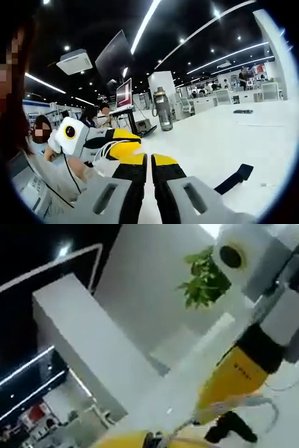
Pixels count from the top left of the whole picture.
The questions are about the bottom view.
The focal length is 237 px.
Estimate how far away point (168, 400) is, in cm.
67.3
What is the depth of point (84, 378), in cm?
289.5
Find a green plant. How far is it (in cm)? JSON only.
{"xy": [206, 278], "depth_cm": 91.5}
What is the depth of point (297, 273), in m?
0.144
